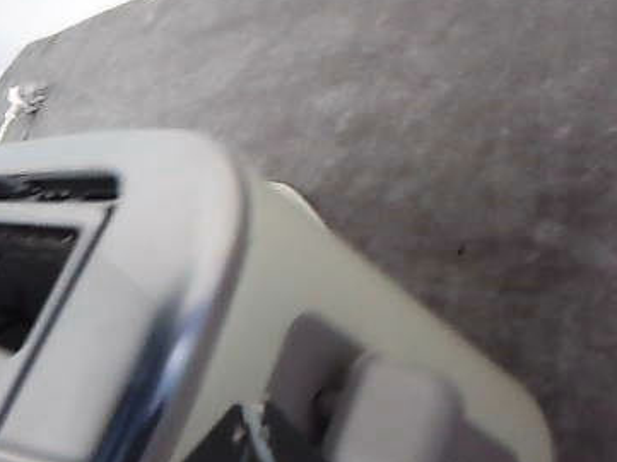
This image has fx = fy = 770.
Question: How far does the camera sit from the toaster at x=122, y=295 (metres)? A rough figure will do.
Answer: 0.16

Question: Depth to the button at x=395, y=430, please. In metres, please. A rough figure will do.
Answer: 0.16

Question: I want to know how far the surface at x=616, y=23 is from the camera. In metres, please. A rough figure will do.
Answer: 0.36

